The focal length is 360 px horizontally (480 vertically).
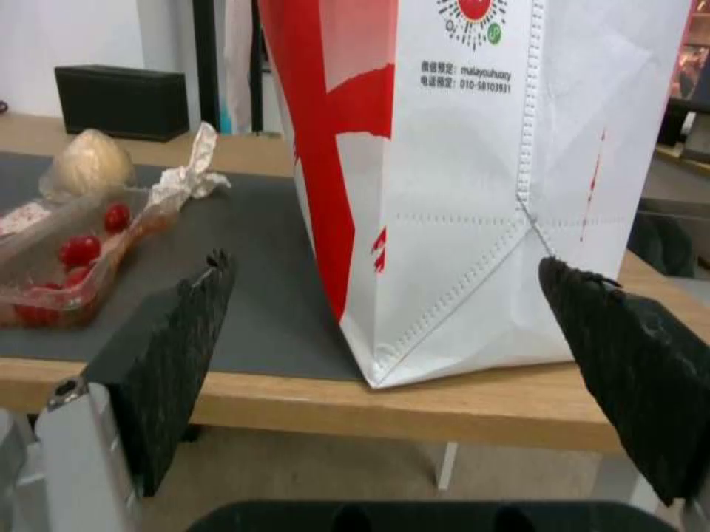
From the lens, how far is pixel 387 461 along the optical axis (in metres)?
1.176

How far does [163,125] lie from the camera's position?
0.728 m

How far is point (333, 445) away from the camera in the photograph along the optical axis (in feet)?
3.935

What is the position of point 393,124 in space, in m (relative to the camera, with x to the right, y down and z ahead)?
(0.024, -0.066, 0.228)

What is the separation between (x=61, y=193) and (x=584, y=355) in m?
0.581

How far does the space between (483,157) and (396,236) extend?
72 mm

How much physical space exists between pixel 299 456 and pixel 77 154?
0.924 metres

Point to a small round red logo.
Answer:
(474,12)

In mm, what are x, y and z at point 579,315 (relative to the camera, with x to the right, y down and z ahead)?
(63, 11, 100)

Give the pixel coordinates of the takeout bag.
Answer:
(474, 185)

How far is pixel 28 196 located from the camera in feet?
1.538

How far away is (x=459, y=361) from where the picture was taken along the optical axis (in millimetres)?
290

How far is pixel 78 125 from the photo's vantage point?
72.1 centimetres

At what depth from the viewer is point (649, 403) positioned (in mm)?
79

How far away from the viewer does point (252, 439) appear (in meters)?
1.191

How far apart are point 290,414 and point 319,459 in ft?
3.199

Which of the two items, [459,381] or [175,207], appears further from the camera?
[175,207]

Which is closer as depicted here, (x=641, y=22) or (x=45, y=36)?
(x=641, y=22)

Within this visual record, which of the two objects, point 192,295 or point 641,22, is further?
point 641,22
